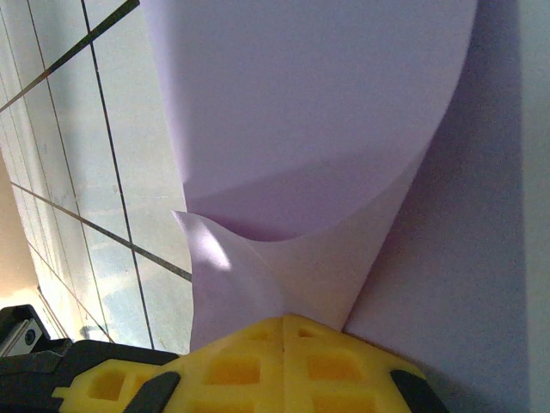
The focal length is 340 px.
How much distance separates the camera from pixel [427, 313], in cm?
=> Around 6.3 cm
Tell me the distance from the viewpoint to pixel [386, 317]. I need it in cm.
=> Around 7.0 cm
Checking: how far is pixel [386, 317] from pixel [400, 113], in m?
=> Around 0.041 m
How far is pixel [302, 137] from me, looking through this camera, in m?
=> Around 0.074 m
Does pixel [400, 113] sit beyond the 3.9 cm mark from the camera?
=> Yes
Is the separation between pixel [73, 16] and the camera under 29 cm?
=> Yes
